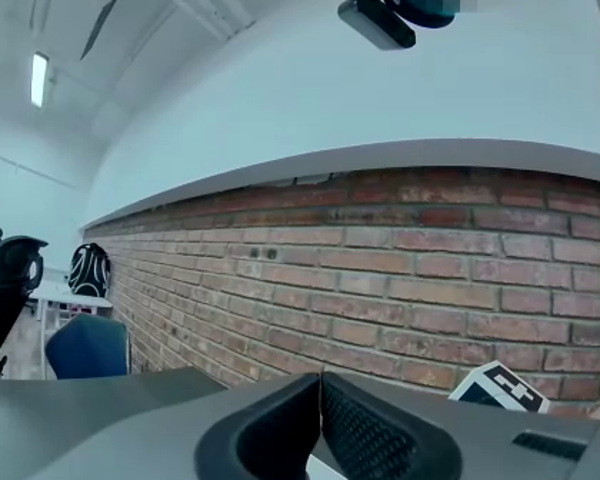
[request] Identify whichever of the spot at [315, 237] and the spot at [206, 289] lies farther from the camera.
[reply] the spot at [206, 289]
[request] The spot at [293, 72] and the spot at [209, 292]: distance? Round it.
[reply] 34 inches
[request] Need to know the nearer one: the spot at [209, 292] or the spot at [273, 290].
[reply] the spot at [273, 290]
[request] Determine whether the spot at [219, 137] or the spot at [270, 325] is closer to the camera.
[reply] the spot at [270, 325]
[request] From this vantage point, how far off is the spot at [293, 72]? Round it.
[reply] 27 inches
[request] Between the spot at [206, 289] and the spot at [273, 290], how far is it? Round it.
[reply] 13 inches
